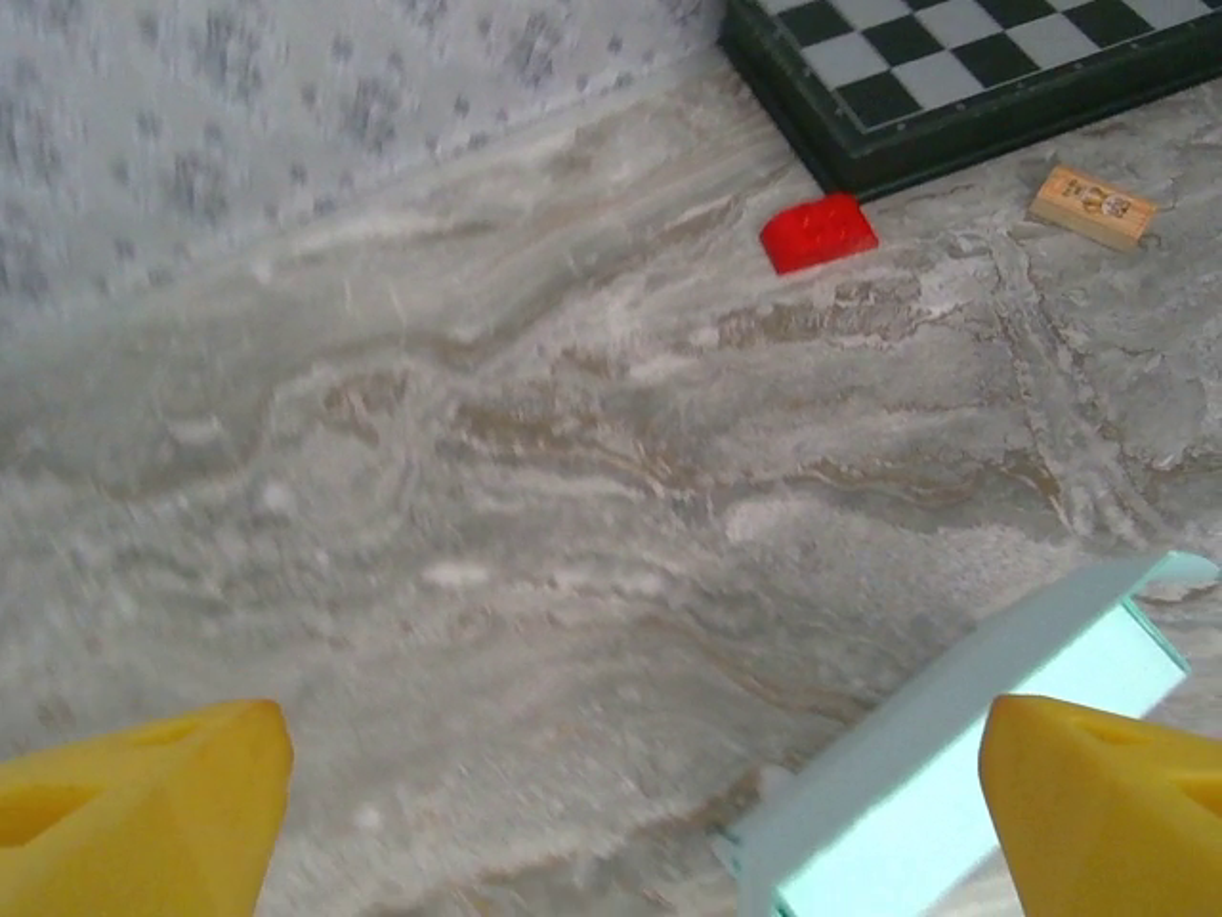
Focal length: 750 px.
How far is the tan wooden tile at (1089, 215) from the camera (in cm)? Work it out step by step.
Actual span ≈ 3.4 cm
Edge pixels: (1082, 235), (1103, 181)
Apparent span = √((1103 - 1082)² + (235 - 181)²) = 58 px
Depth = focal length × actual span / apparent span = 750 × 3.4 / 58 = 44.0 cm
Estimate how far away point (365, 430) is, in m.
0.41
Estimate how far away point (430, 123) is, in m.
0.50
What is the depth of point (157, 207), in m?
0.45
